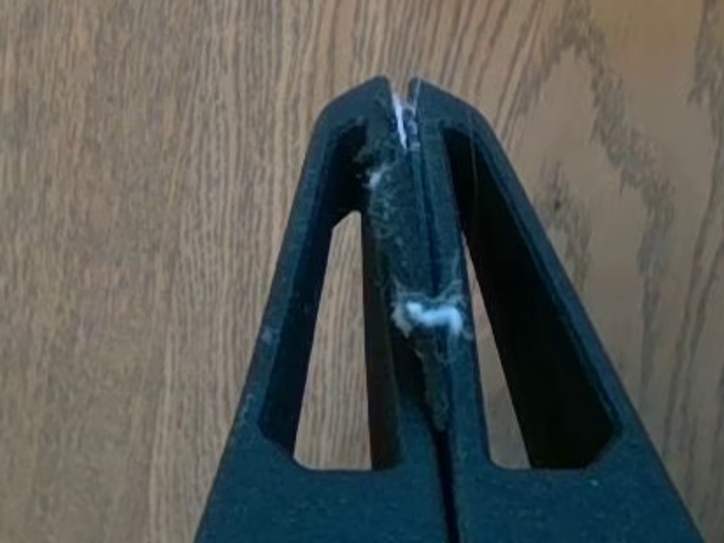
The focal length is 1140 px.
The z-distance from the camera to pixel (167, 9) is 44 cm.
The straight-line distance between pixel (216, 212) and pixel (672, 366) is 21 cm.
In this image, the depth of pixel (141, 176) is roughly 47 cm.
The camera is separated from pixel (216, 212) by 48 cm.
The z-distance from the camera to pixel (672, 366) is 52 cm.
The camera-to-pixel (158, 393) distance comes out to 52 cm.
